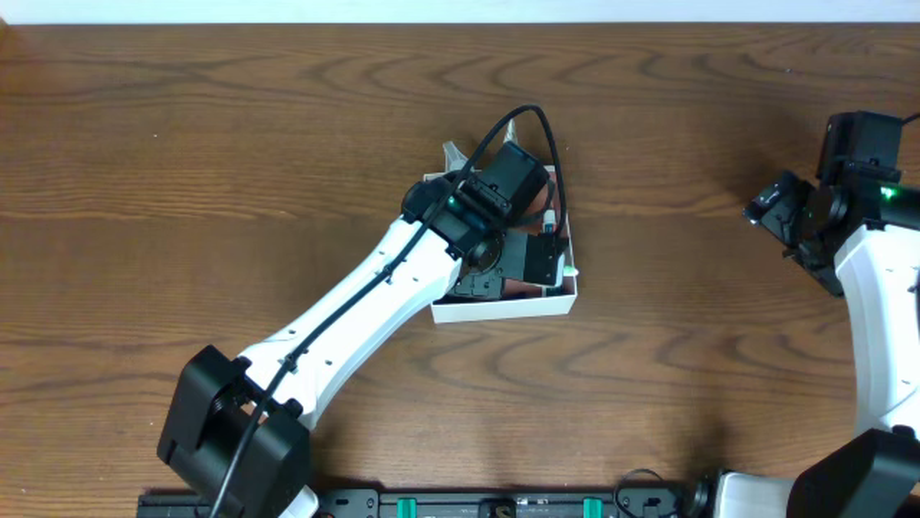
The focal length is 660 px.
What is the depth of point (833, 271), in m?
0.696
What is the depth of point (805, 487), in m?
0.476
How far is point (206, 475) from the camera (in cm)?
45.2
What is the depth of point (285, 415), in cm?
41.8
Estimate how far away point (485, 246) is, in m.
0.541
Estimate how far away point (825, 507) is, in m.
0.442
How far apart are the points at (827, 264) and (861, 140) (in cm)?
16.2
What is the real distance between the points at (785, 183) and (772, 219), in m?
0.050
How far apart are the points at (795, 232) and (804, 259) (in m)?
0.047
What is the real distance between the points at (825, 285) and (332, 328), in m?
0.539
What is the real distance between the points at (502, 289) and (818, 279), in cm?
34.1
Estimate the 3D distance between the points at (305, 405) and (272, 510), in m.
0.101
